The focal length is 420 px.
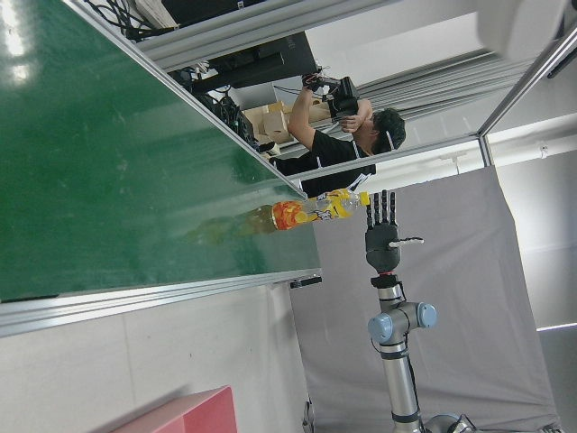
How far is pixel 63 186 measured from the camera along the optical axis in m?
0.304

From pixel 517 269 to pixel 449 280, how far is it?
10.08 inches

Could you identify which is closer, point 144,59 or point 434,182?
point 144,59

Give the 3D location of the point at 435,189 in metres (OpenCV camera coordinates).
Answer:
(0.590, -0.106, 1.690)

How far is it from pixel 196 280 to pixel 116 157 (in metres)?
0.177

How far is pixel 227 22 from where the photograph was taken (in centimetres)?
64.8

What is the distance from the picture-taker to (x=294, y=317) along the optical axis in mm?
1756

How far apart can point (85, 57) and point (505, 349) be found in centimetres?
169.0

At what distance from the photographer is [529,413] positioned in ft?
5.008

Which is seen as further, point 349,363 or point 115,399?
point 349,363

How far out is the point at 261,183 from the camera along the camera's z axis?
2.991 feet

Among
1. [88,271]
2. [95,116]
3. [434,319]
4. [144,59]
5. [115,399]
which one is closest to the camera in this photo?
[88,271]

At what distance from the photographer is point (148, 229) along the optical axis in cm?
40.7

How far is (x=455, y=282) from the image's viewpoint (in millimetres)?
1632

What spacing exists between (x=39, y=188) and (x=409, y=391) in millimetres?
1173

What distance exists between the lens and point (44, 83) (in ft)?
1.007

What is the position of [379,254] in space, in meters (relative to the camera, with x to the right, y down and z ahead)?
(0.291, 0.126, 1.358)

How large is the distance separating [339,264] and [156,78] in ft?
4.379

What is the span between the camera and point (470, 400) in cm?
156.8

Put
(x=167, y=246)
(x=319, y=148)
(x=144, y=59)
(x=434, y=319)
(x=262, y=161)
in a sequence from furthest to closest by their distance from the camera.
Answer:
1. (x=319, y=148)
2. (x=434, y=319)
3. (x=262, y=161)
4. (x=144, y=59)
5. (x=167, y=246)

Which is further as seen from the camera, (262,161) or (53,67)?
(262,161)

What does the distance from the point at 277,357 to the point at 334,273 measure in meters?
0.463

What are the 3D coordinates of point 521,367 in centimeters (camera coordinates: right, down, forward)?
(86.7, 56.6, 155.3)
